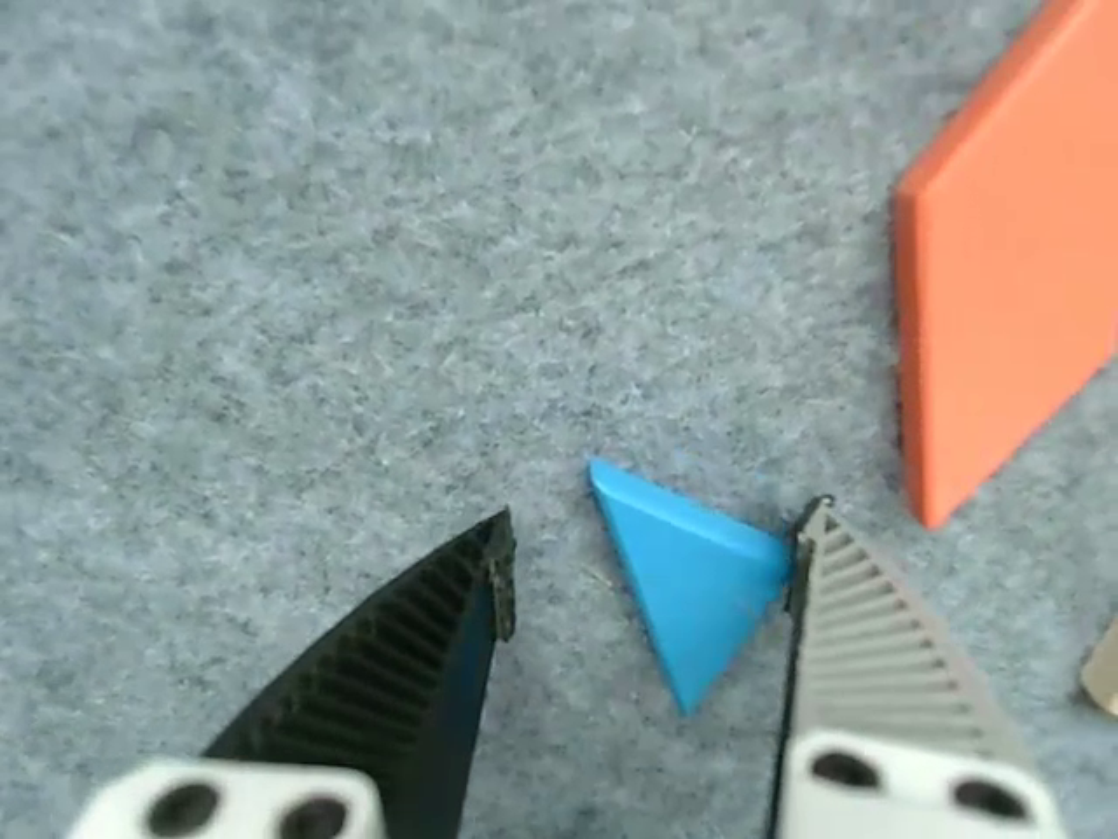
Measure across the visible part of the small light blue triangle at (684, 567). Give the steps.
Physical span ≈ 2.2 cm
Opposite edges: (633, 588), (769, 533)
Span in pixels = √((769 - 633)² + (588 - 533)²) = 147 px
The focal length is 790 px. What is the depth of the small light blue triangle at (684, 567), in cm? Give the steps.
Distance from the camera = focal length · physical span / span in pixels = 790 · 2.2 / 147 = 11.8 cm
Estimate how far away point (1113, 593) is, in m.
0.13
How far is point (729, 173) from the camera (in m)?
0.10
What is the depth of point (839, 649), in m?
0.09
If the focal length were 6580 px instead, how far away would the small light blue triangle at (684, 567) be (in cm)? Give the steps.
Distance from the camera = focal length · physical span / span in pixels = 6580 · 2.2 / 147 = 98.5 cm
